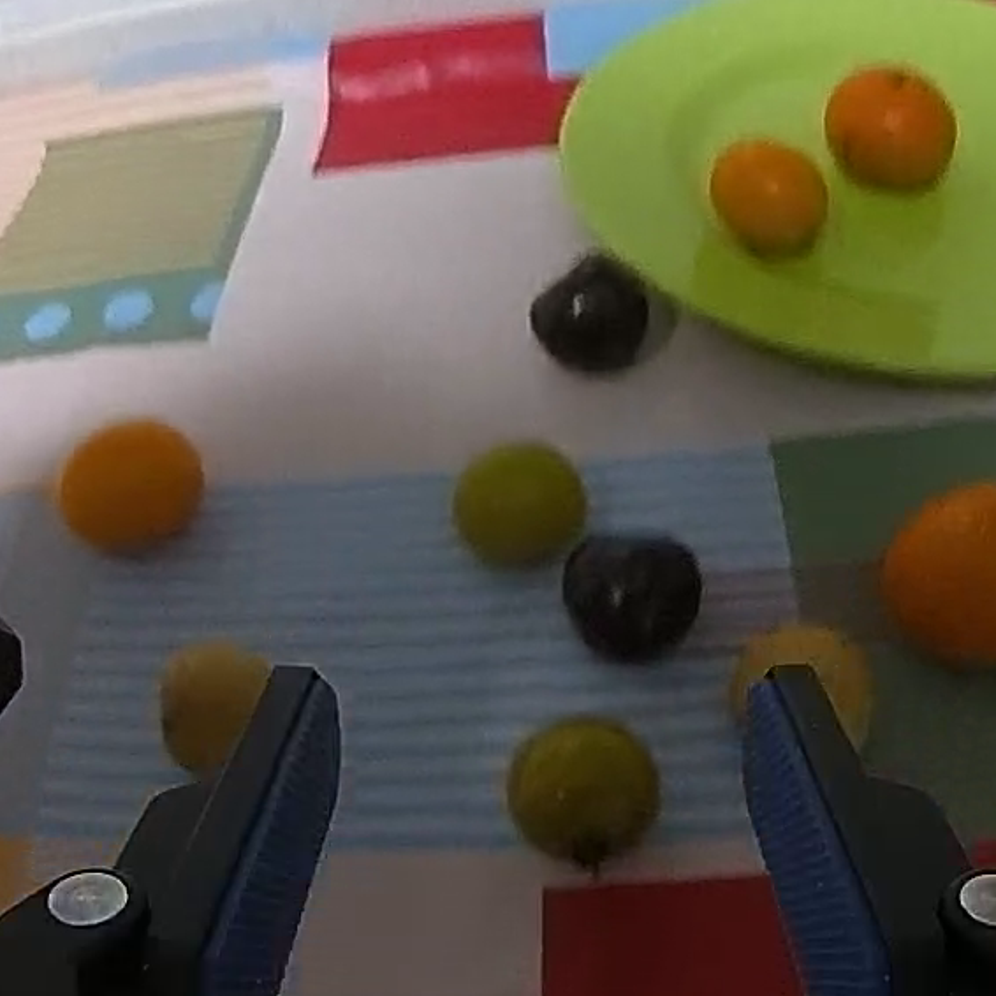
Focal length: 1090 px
<question>Going by the photo, to move the bigger orange at <979, 576> to where the green fruit at <519, 497> is, would you go right or left?</question>
<answer>left</answer>
<question>Considering the gripper fingers open to 16 mm, is the green fruit at <519, 497> too wide to fit between them?</question>
<answer>yes</answer>
